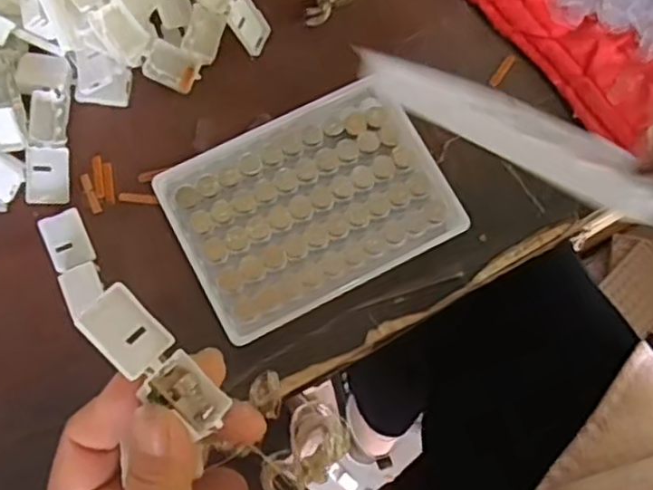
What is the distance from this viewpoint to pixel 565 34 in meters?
0.369

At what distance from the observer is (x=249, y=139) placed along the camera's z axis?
0.343 meters

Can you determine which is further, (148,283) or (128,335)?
(148,283)

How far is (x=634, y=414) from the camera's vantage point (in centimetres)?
43.6

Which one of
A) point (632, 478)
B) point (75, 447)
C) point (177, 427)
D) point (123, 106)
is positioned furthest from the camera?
point (632, 478)

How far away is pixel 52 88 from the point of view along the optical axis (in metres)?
0.339

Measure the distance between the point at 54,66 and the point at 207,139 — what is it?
3.36 inches

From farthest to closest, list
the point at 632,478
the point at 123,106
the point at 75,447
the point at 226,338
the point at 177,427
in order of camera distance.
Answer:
the point at 632,478
the point at 123,106
the point at 226,338
the point at 75,447
the point at 177,427

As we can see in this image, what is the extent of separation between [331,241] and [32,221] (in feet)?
0.475

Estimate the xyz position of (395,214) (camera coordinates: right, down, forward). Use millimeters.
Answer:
(34, -15, 338)

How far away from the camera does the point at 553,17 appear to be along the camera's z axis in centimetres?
37.1

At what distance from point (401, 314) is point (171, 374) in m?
0.138

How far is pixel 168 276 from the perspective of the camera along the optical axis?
32.3 centimetres

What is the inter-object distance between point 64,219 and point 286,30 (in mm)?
152

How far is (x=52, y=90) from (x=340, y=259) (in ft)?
0.545

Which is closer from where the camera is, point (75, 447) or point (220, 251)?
point (75, 447)

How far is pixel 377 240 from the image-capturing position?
0.334m

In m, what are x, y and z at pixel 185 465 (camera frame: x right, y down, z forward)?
(-0.045, 0.070, 0.213)

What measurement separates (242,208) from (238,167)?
21 millimetres

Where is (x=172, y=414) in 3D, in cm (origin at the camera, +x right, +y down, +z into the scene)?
(-4.8, 5.3, 21.0)

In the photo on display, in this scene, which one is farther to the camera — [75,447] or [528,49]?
[528,49]

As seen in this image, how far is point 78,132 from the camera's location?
1.127 ft

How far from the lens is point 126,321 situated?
220mm
